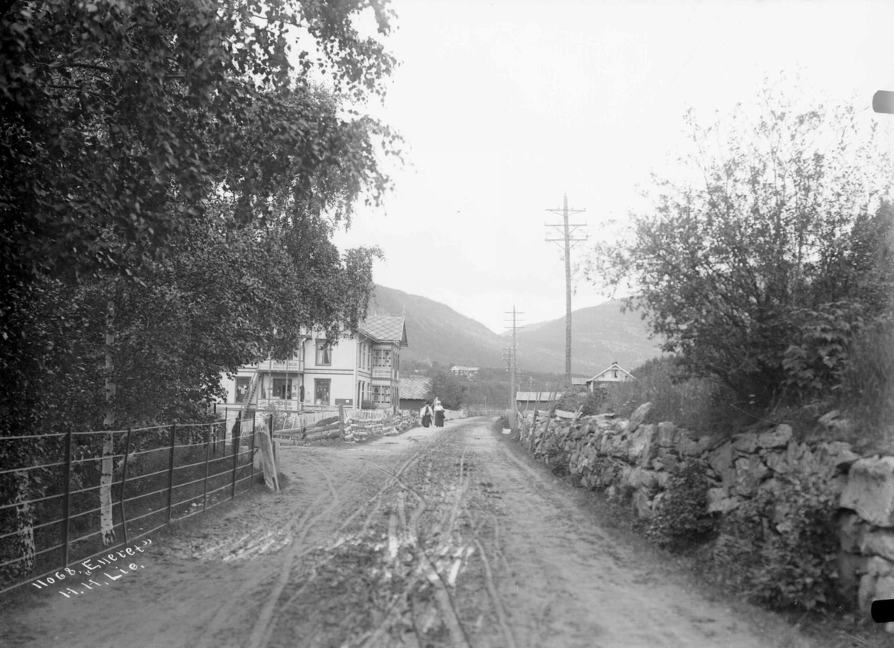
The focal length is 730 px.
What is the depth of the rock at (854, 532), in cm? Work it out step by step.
Edge pixels: (853, 513), (853, 553)
True size ≈ 30.5 cm
Size in the image = 553 − 513 = 40 px
Depth = focal length × true size / size in the image = 730 × 30.5 / 40 = 556.6 cm
